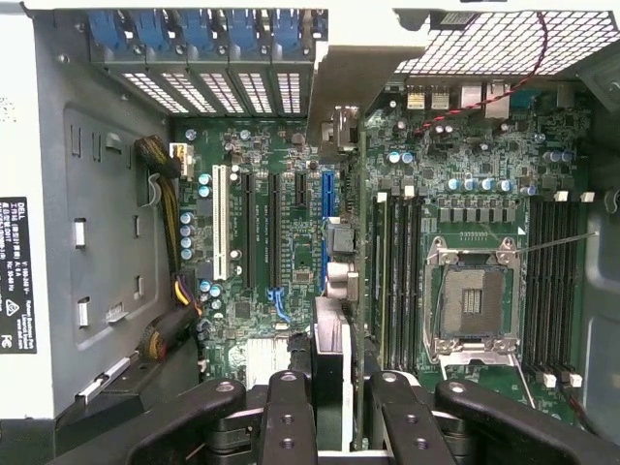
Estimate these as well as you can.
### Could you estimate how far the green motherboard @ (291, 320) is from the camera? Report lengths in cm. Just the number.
30.1

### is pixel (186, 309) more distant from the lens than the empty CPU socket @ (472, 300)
No.

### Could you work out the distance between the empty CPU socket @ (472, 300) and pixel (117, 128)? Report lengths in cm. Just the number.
27.7

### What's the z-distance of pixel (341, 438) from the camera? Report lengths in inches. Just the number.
4.6

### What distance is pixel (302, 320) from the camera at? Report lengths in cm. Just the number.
30.1

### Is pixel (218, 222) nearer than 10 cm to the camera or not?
No.

